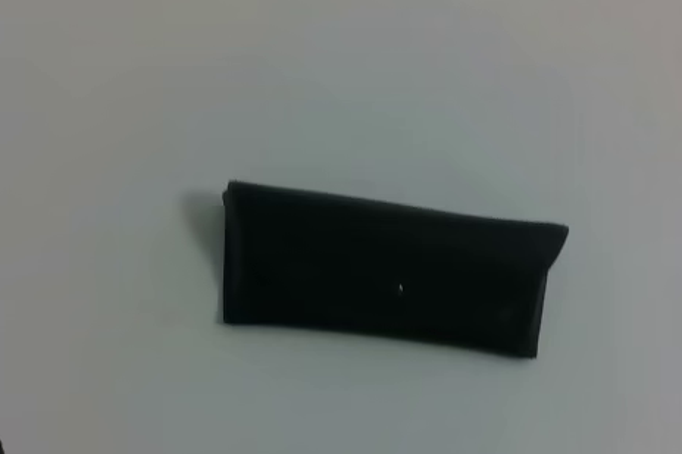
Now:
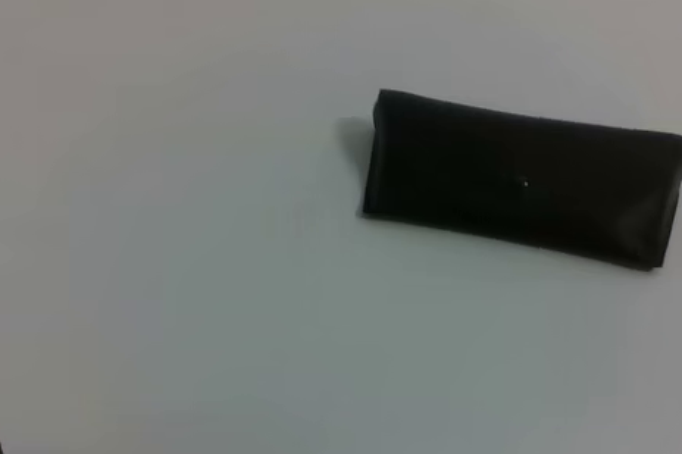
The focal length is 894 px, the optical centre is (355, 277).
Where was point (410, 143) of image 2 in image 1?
[272, 244]
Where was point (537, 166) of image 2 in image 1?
[412, 264]
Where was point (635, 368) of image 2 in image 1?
out of view
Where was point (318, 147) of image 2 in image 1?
[161, 234]
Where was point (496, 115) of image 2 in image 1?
[365, 208]
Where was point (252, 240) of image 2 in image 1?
[99, 368]
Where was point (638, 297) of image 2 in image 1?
[516, 390]
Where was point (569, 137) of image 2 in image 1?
[445, 230]
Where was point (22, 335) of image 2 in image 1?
out of view
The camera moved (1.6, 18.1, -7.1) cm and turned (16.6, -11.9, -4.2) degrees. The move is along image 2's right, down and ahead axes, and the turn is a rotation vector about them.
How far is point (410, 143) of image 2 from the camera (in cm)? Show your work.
Same point in image 1: (272, 244)
Lens distortion: small
Corrected for the turn = (272, 244) rotated by (-16.6, 11.9, 4.2) degrees = (453, 510)
Parallax in y = 510 − 143 = 367 px
Pixels from centre = 510 − 277 = 233 px
Depth = (focal length × move down − pixels from centre × move ahead) / parallax = (894 × 18.1 − 233 × (-7.1)) / 367 = (16181.4 − (-1654.3)) / 367 = 17835.7 / 367 = 48.6 cm
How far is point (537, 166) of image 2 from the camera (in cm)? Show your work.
Same point in image 1: (412, 264)
Lens distortion: small
Corrected for the turn = (412, 264) rotated by (-16.6, 11.9, 4.2) degrees = (602, 547)
Parallax in y = 547 − 166 = 381 px
Pixels from centre = 547 − 277 = 270 px
Depth = (focal length × move down − pixels from centre × move ahead) / parallax = (894 × 18.1 − 270 × (-7.1)) / 381 = (16181.4 − (-1917)) / 381 = 18098.4 / 381 = 47.5 cm
